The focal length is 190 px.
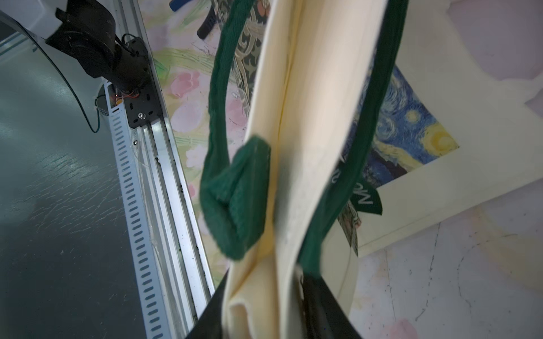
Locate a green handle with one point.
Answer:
(234, 199)

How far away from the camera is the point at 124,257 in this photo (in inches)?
13.23

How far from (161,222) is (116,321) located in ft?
0.538

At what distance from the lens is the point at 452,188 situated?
0.860 feet

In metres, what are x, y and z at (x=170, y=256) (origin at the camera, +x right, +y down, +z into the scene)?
(-0.166, 0.144, 0.322)

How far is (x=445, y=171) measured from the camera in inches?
10.53

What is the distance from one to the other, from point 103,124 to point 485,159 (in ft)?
2.205

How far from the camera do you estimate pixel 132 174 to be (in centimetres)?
36.7

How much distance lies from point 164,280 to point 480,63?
0.590m

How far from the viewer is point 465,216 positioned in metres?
0.255

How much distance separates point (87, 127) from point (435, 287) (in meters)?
0.670

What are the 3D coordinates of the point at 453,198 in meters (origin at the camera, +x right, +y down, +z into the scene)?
(0.253, 0.042, 0.260)

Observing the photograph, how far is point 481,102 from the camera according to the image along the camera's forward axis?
0.276 metres

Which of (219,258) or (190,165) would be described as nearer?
(219,258)

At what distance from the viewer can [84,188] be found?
38.0 centimetres

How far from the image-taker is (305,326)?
2.73 inches

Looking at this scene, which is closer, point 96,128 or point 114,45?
point 114,45

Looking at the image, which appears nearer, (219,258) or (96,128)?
(219,258)
